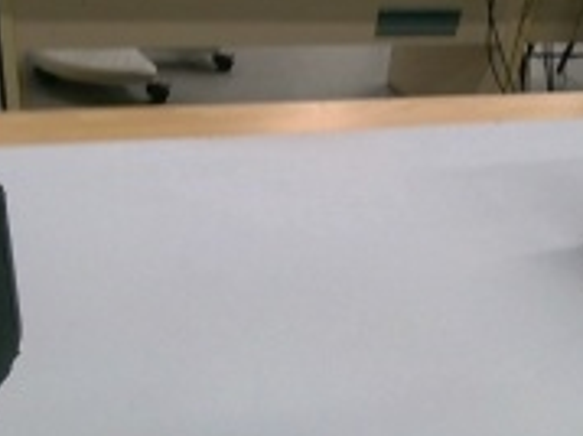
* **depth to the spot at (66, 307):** 28.1 centimeters
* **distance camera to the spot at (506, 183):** 41.2 centimeters
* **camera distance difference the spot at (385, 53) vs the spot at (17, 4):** 120.6 centimeters
